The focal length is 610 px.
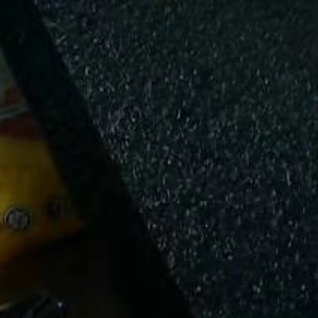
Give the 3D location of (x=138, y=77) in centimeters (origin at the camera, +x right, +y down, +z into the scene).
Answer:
(-0.4, -1.6, 12.0)

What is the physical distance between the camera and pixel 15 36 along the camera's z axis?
128mm

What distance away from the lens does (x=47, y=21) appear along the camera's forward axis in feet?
0.393

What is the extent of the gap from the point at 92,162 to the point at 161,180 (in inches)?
0.56

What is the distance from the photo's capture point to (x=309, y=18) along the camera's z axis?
0.143 m

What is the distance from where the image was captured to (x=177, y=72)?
0.123 meters

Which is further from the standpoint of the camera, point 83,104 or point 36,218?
point 36,218

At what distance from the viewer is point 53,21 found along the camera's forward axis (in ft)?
0.395

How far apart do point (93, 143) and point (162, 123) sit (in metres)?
0.014

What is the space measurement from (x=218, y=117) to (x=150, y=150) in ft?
0.055

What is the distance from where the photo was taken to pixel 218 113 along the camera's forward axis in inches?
4.77

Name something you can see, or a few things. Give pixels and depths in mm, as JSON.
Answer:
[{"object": "yellow wrapper", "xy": [5, 191], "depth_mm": 145}]

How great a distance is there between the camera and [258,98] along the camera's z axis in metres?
0.126

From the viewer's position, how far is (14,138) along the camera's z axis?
15.1 centimetres

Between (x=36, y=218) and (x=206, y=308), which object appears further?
(x=36, y=218)

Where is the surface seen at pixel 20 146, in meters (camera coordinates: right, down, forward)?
(-0.033, -0.003, 0.149)

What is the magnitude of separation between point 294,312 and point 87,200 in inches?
1.75
